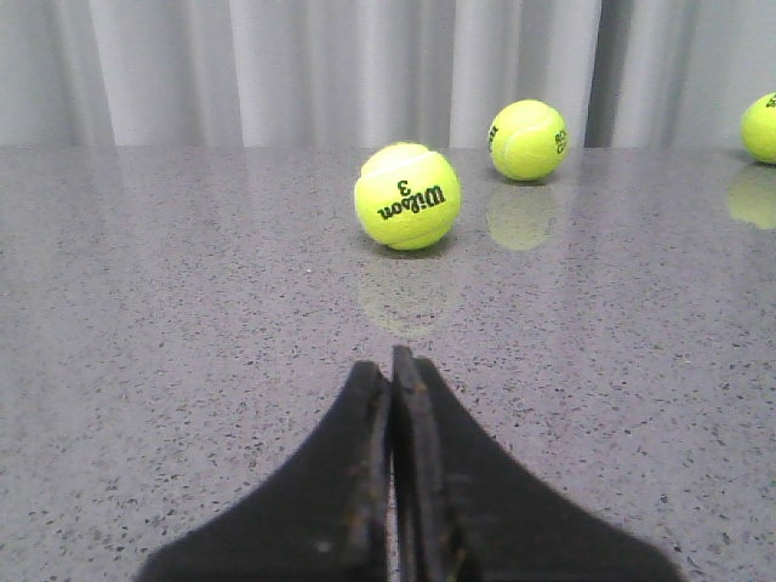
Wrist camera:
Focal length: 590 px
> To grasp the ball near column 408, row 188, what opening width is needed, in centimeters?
I'd estimate 6.6 centimeters.
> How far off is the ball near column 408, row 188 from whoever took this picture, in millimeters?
About 357 millimeters from the camera.
